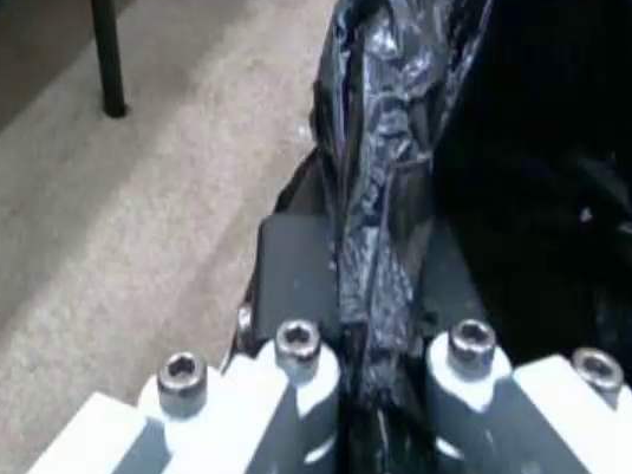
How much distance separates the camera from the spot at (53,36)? about 78.0 centimeters
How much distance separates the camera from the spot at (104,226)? about 59.4 centimeters
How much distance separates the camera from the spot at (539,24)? about 17.3 centimeters
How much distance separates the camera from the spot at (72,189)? about 62.0 centimeters
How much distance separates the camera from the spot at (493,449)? about 8.7 centimeters
